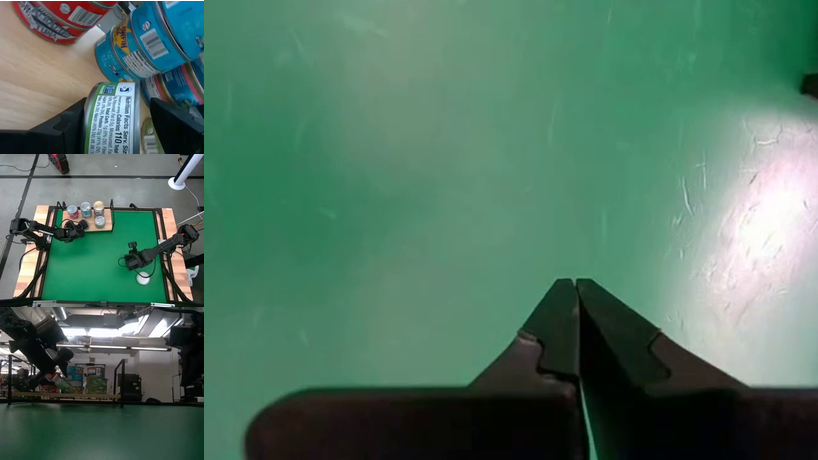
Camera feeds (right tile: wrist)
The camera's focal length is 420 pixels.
Give me the depth of the green mat @ <379, 192>.
A) 213 mm
B) 453 mm
C) 310 mm
D) 146 mm
D) 146 mm
I want to know how far the green mat @ <379, 192> is from the surface at <580, 134>.
A) 144 mm
B) 86 mm
B) 86 mm
How far away from the viewer does the surface at <580, 134> sit?
A) 116 mm
B) 178 mm
B) 178 mm
The surface at <712, 101> further away than the surface at <292, 245>?
A) No
B) Yes
B) Yes
From where this photo was taken, how far away is the surface at <785, 146>?
A) 460 mm
B) 856 mm
C) 247 mm
C) 247 mm
Which of the surface at <697, 43> and the surface at <316, 308> is at the front, depth-wise?
A) the surface at <697, 43>
B) the surface at <316, 308>
B) the surface at <316, 308>
If I'm looking through this camera, how far away is the surface at <415, 56>?
A) 41 mm
B) 76 mm
C) 22 mm
D) 142 mm
D) 142 mm
How far is the surface at <292, 245> from the surface at <785, 146>?
A) 488 mm
B) 270 mm
B) 270 mm
